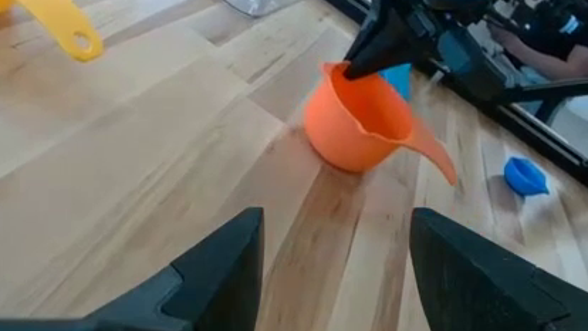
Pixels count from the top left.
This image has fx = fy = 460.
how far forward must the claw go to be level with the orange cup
It's 238mm.

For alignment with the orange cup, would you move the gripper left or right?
Right, judging by the image.

